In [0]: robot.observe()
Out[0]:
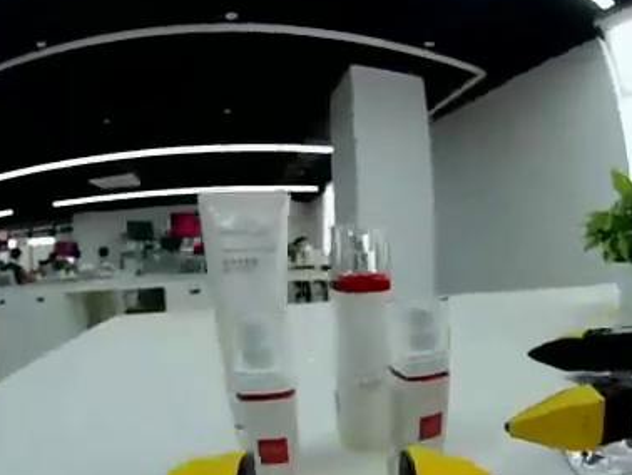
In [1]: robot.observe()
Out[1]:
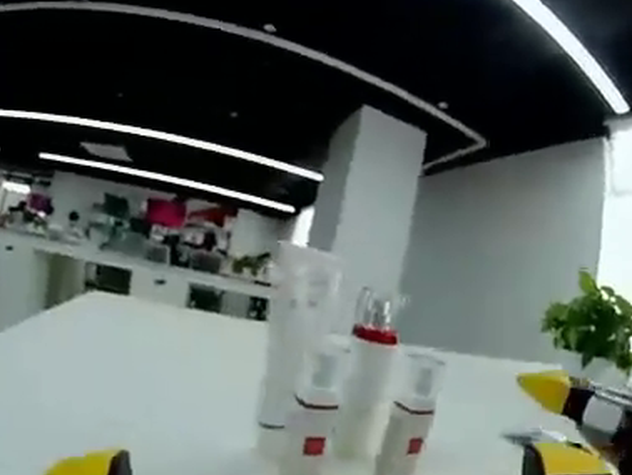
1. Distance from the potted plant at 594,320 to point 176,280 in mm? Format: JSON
{"estimate_mm": 2241}
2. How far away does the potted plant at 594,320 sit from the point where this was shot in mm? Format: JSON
{"estimate_mm": 775}
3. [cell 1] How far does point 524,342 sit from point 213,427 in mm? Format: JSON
{"estimate_mm": 2802}
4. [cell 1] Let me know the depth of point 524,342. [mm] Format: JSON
{"estimate_mm": 2389}
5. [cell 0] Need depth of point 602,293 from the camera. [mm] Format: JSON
{"estimate_mm": 968}
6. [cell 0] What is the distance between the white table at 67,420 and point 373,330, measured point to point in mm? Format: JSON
{"estimate_mm": 301}
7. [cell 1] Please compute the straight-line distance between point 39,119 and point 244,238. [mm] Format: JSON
{"estimate_mm": 3705}
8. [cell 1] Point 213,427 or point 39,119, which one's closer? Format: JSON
{"estimate": "point 213,427"}
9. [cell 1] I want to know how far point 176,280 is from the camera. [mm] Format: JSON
{"estimate_mm": 2201}
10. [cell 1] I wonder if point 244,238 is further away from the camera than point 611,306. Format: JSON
{"estimate": true}
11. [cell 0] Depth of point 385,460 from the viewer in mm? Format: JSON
{"estimate_mm": 209}
